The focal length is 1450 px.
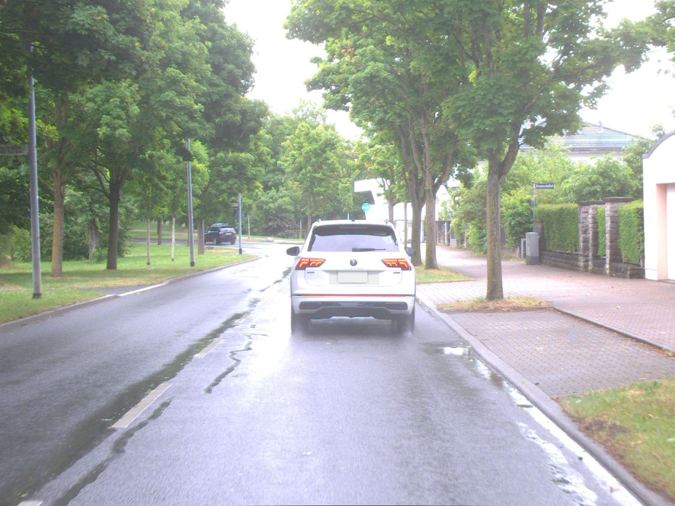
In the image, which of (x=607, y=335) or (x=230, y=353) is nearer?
(x=230, y=353)

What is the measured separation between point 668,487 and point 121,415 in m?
4.90

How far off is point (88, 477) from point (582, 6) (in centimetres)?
1707

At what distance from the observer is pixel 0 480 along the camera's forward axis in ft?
28.7

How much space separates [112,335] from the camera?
2020 centimetres

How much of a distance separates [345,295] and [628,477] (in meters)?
11.1

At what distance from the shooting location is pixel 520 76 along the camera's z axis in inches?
1135

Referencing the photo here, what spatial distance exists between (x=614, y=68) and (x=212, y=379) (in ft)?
42.1

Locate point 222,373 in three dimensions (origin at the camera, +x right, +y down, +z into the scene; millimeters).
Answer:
(-1198, 1248, 15069)

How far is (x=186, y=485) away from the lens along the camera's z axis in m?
8.56

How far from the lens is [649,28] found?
2347cm

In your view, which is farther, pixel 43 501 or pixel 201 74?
pixel 201 74

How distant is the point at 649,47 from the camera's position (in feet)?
78.0

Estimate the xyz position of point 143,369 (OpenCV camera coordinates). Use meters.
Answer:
(-2.11, 1.26, 15.73)

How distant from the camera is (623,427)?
1051 centimetres

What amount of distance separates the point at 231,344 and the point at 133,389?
5357 millimetres

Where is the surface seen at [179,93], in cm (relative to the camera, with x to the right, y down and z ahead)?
(-432, -433, 3959)

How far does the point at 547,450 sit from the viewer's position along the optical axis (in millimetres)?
10093

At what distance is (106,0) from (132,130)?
14546 millimetres

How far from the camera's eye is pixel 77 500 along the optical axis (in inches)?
320

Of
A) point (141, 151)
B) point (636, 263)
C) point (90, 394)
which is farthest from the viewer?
point (141, 151)

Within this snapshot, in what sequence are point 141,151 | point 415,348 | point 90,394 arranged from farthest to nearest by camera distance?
point 141,151 → point 415,348 → point 90,394

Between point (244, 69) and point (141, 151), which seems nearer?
point (141, 151)
